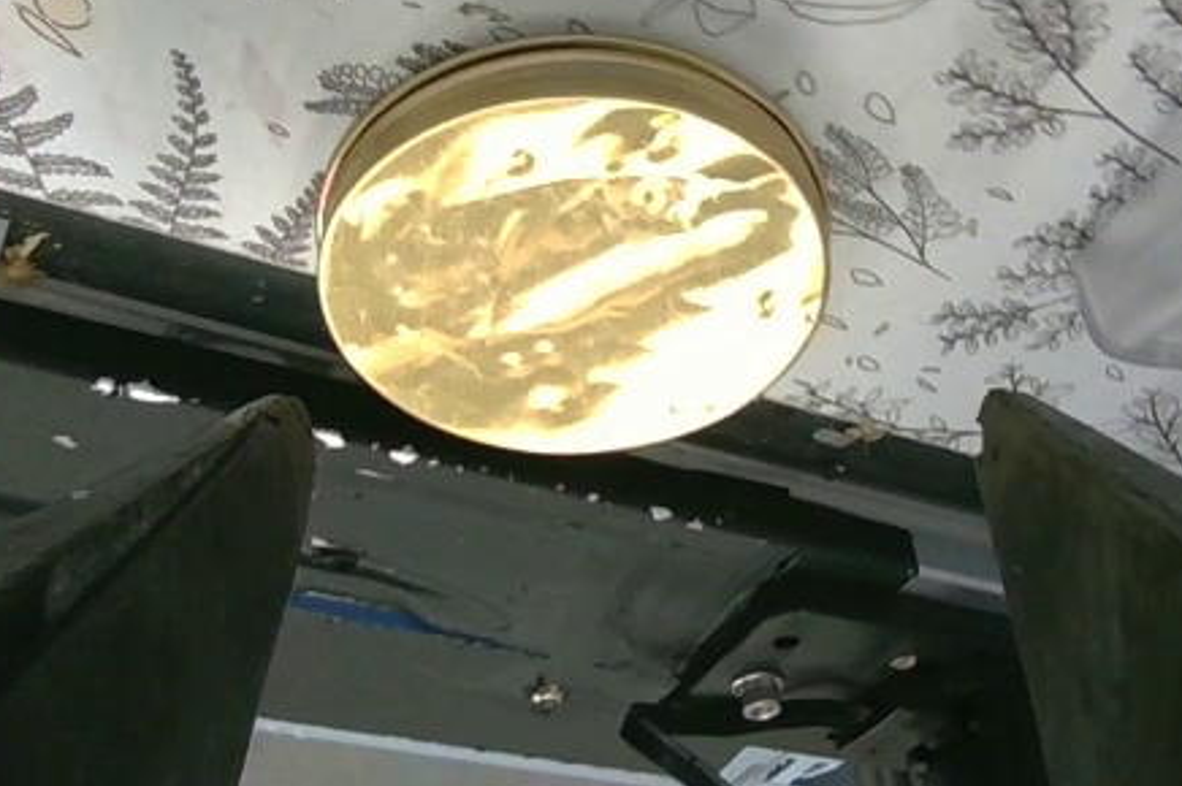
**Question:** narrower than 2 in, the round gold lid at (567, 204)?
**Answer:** No

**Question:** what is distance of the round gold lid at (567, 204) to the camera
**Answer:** ~176 mm

